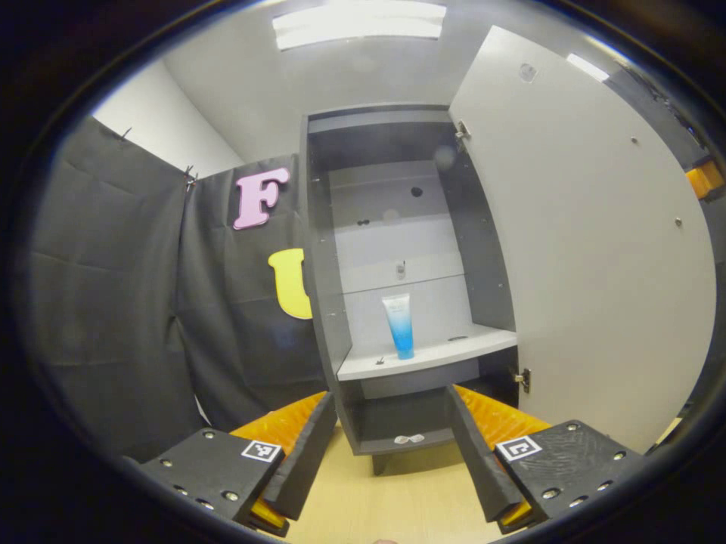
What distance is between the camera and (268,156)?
2436 millimetres

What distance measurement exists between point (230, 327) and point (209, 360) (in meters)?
0.21

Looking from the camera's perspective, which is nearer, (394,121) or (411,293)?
(394,121)

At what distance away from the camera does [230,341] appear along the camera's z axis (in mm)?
865

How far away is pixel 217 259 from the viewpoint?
0.95 meters

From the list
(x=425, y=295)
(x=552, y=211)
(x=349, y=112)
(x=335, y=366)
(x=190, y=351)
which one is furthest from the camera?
(x=190, y=351)

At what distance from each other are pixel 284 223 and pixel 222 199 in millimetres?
419

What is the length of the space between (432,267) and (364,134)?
472 mm

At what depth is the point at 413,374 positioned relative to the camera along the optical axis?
60.8 cm

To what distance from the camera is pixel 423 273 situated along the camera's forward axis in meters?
0.68

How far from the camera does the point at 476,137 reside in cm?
38.7

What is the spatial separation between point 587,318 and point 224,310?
111.2 cm

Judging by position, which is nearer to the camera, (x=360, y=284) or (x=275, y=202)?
(x=360, y=284)

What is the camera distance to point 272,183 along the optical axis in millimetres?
1050

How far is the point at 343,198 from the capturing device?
0.75 metres

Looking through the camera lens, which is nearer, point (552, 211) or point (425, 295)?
point (552, 211)

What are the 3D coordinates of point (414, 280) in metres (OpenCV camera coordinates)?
(0.149, 0.029, 0.681)

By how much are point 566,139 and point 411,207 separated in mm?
567

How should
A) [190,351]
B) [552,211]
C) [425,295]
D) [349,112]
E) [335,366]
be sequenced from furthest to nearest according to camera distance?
[190,351] > [425,295] > [349,112] > [335,366] > [552,211]

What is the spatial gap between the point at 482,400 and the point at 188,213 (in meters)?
1.39

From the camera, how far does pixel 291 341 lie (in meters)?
0.88

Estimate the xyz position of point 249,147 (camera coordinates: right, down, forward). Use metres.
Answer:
(-1.337, -1.586, 2.184)

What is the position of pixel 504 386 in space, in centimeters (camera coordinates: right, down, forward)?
(32.4, 31.0, 43.6)
